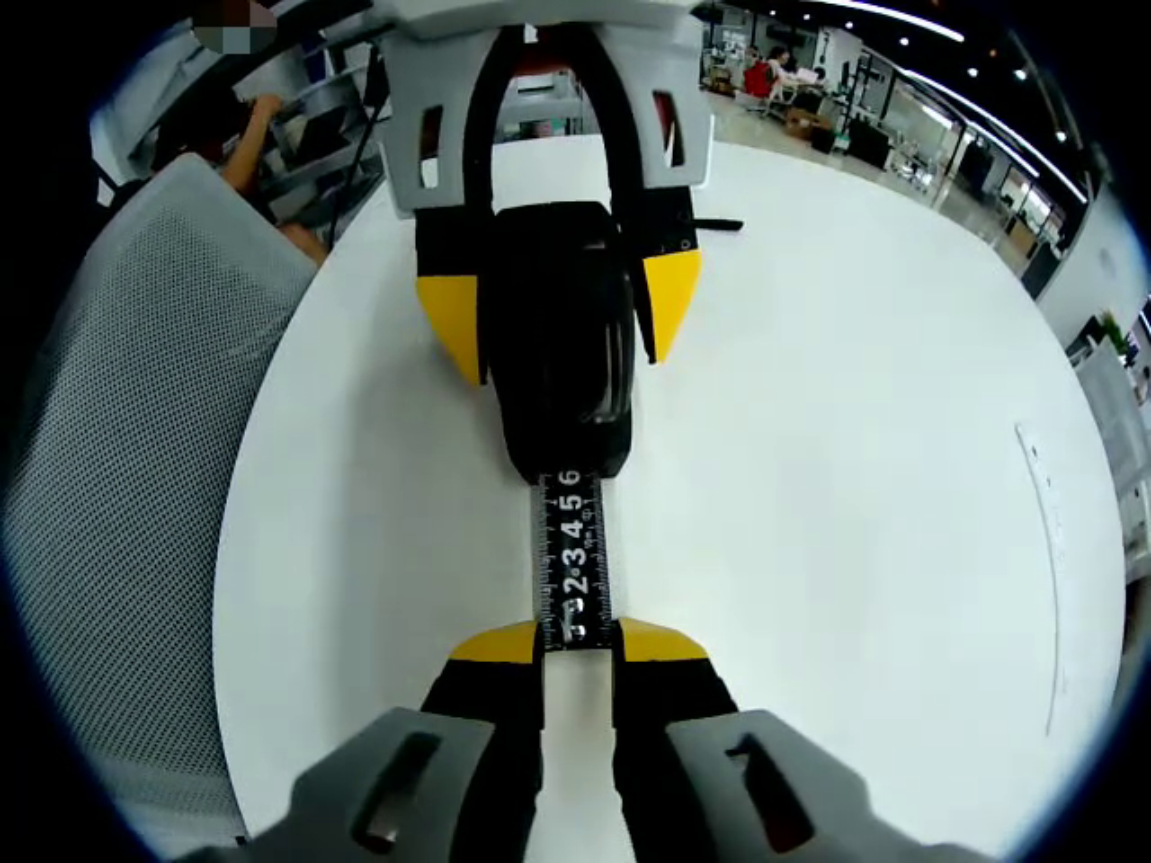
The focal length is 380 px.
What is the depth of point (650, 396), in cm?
16.5
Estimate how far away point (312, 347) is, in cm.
19.3
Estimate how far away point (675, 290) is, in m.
0.116
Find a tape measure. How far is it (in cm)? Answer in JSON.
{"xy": [572, 585], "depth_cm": 11.9}
